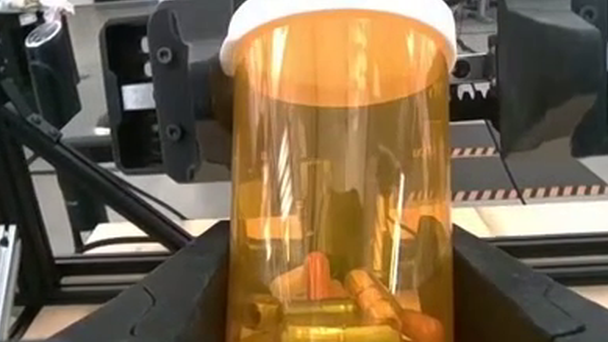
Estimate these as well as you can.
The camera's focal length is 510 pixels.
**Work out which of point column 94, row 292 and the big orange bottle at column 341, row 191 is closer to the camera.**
the big orange bottle at column 341, row 191

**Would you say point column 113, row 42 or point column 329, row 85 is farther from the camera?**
Point column 113, row 42, it's more distant.

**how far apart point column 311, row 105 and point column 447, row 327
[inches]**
Around 1.7 in, point to point.

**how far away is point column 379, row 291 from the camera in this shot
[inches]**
I'd estimate 3.3 in.

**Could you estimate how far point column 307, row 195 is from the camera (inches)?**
The depth is 3.4 in.

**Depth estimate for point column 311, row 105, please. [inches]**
The depth is 3.5 in.

